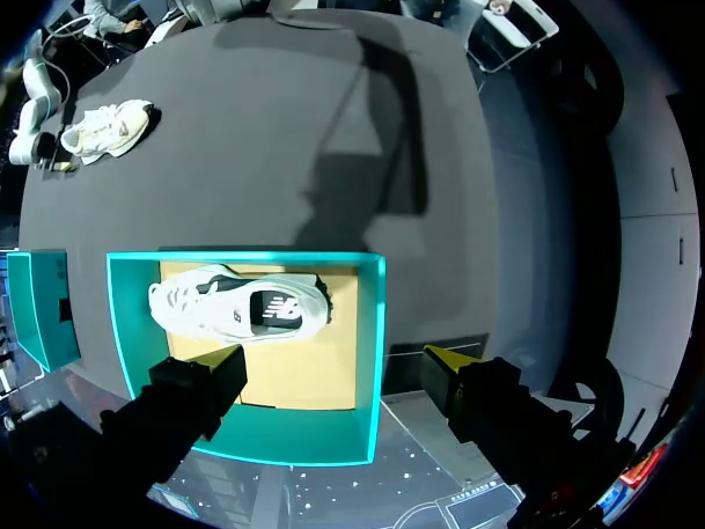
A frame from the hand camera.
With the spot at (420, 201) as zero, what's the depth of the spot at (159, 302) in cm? Roughly -12 cm.
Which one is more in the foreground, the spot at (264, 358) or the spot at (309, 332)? The closer one is the spot at (309, 332).
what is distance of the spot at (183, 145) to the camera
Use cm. Roughly 34 cm from the viewpoint.
